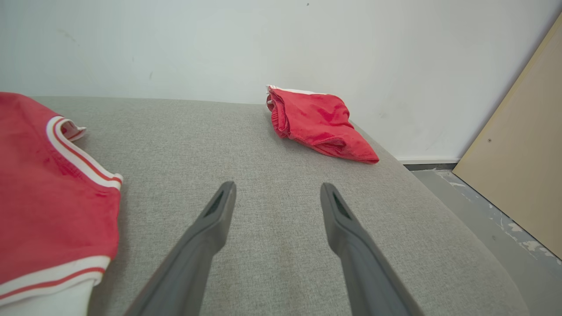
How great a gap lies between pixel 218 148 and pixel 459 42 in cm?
82.9

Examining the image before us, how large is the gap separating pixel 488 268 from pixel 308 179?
0.687 ft

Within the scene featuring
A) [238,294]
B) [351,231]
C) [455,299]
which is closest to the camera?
[351,231]

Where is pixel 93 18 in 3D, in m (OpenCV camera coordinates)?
(-0.400, -0.299, 0.439)

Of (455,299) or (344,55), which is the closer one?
(455,299)

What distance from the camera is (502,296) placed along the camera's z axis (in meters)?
0.19

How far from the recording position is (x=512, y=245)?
687 millimetres

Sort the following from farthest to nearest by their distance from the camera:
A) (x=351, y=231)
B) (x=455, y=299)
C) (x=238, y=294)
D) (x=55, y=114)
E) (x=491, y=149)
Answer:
(x=491, y=149), (x=55, y=114), (x=455, y=299), (x=238, y=294), (x=351, y=231)

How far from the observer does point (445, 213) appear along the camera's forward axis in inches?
10.74

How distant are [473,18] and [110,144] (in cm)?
95.7

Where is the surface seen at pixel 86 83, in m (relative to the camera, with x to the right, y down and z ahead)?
(-0.471, -0.180, 0.506)

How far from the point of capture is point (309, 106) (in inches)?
13.52

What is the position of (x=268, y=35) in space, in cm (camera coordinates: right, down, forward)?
(-2.9, -30.5, 53.6)

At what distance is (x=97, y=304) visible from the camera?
0.13 m

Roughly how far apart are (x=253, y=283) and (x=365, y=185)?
0.18 metres

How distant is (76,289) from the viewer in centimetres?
11.1

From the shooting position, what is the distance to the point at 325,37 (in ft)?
1.86

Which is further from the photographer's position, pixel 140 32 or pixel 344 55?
pixel 344 55

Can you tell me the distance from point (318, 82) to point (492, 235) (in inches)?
31.57

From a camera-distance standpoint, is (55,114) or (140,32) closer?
(55,114)

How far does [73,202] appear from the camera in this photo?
0.495 ft

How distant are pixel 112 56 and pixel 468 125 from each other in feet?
4.18

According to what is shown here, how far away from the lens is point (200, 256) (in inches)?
2.72
